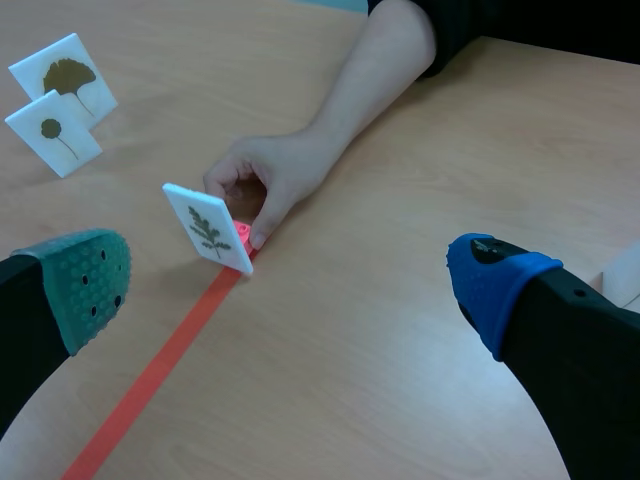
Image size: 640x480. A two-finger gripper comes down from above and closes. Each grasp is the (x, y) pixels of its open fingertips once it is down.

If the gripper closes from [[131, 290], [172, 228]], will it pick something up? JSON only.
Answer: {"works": false, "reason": "misses"}

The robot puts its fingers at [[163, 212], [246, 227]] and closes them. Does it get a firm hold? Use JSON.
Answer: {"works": true}

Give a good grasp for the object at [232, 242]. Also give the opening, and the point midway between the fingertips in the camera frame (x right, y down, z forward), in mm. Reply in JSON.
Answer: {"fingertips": [[165, 209], [244, 229]], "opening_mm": 75, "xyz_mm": [-100, -15, 320]}

